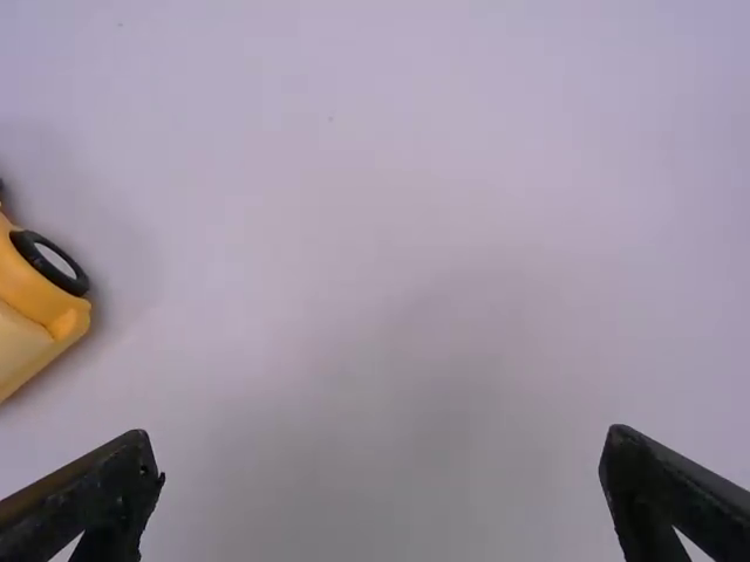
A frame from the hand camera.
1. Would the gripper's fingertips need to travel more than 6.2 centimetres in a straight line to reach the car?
Yes
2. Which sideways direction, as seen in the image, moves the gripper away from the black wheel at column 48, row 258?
Right
